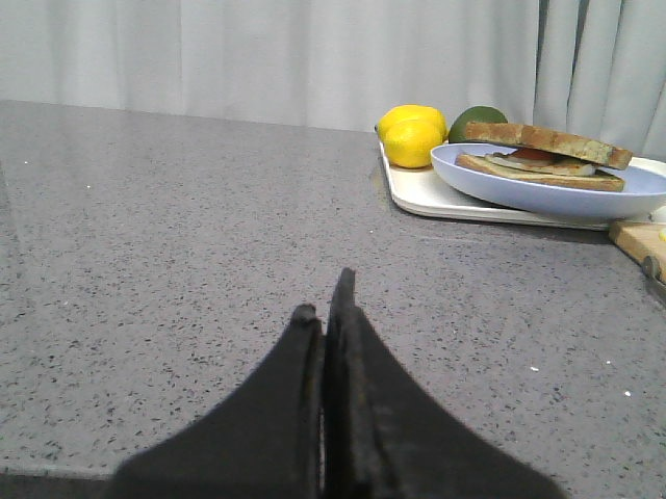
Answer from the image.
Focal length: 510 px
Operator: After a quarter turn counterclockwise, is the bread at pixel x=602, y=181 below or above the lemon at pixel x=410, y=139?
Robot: Above
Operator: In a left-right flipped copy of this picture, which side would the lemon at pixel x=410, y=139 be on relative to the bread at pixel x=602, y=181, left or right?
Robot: Right
